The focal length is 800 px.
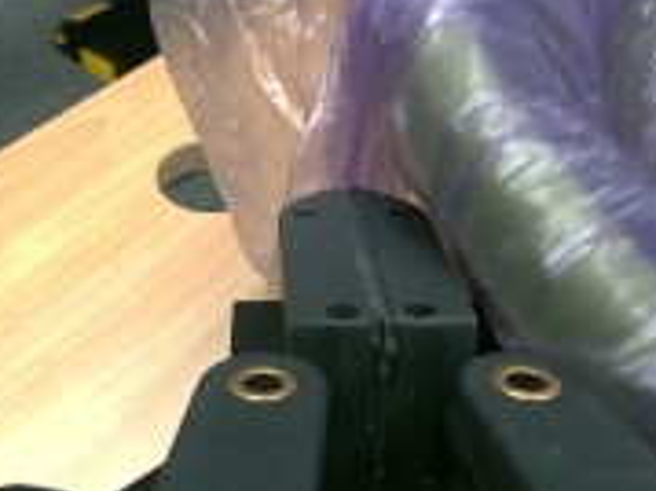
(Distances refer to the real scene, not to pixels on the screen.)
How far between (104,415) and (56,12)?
1.541m

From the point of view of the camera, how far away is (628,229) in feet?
0.298

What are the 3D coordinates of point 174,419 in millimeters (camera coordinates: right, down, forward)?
(-54, 61, 277)

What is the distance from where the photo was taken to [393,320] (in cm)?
8.6

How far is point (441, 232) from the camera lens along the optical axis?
0.105 meters

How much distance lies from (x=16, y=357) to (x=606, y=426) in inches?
10.16

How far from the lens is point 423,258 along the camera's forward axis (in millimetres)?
99

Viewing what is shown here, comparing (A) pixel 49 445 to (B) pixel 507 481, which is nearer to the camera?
(B) pixel 507 481

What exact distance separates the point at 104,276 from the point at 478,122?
0.804 feet

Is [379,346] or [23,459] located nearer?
[379,346]

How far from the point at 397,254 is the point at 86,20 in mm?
1640

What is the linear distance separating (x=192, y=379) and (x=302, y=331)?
0.212 meters

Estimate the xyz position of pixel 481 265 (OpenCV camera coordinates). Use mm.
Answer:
(18, 2, 96)

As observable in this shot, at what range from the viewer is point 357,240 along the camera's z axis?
0.105m

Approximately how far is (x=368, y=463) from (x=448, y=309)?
0.020 m

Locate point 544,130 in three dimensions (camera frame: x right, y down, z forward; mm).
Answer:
(27, -14, 100)

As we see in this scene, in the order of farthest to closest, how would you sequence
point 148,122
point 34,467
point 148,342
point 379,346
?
point 148,122
point 148,342
point 34,467
point 379,346

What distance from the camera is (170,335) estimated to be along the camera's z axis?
0.302 metres

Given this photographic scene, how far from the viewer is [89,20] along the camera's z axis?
1.592 m

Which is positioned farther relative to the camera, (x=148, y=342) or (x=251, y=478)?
(x=148, y=342)

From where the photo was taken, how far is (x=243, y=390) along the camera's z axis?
3.01 inches

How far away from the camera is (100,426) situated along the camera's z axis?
271mm

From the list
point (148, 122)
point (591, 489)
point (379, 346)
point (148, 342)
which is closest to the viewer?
point (591, 489)
